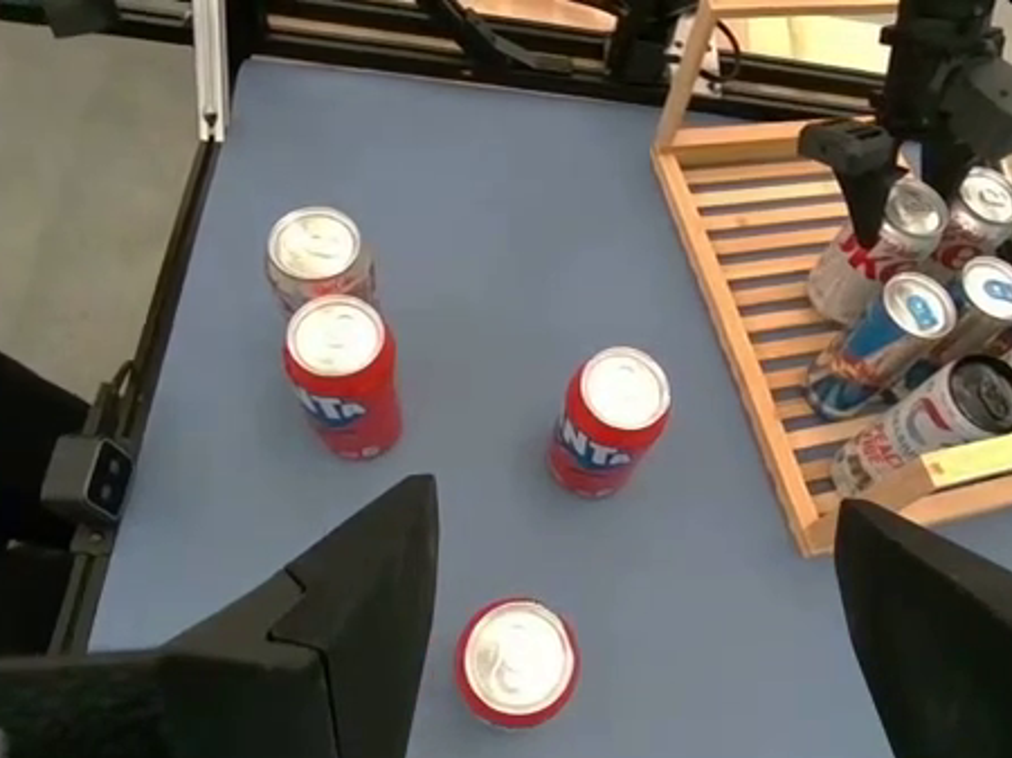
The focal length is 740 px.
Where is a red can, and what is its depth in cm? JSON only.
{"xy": [340, 356], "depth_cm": 41.6}
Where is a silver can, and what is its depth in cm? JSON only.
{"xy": [851, 273], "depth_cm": 56.8}
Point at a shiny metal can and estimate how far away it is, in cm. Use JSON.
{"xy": [516, 666], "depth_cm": 36.1}
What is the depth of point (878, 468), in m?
0.517
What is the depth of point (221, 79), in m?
0.597
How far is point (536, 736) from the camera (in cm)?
45.9
